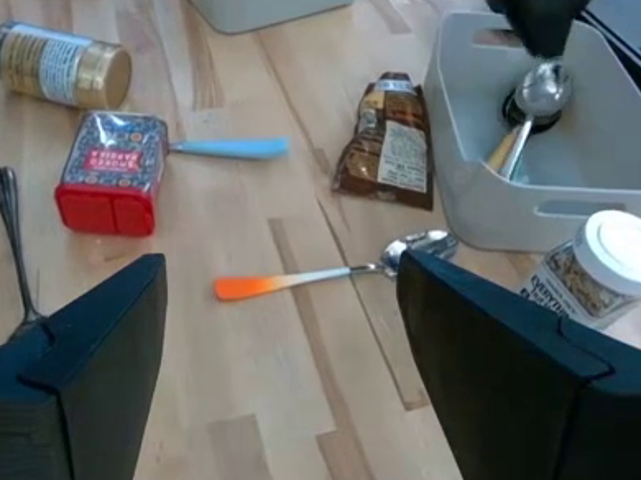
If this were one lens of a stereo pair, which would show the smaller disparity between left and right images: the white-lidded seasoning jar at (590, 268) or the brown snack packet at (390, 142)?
the brown snack packet
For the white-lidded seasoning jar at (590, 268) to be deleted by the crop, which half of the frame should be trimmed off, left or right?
right
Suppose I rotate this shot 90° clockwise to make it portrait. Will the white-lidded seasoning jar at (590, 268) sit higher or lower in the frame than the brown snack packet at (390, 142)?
lower
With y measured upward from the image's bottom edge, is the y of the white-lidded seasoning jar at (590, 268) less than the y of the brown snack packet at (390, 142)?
yes
